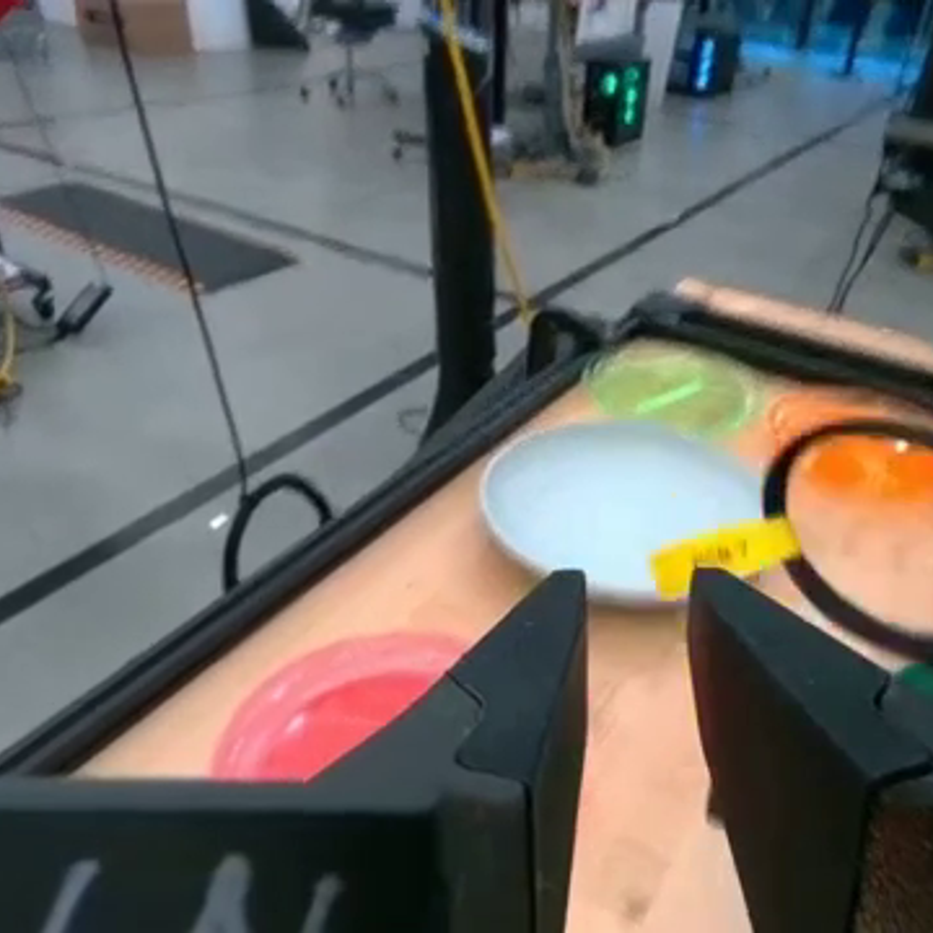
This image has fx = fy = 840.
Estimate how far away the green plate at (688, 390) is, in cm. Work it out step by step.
Actual size ~ 14.7 cm
Edge pixels: (590, 371), (754, 408)
Size in pixels = sqrt((754 - 590)**2 + (408 - 371)**2) = 168 px
Depth = focal length * actual size / size in pixels = 840 * 14.7 / 168 = 73.5 cm
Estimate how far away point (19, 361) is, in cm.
242.3
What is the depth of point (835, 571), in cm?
55.0
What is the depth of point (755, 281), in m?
3.40
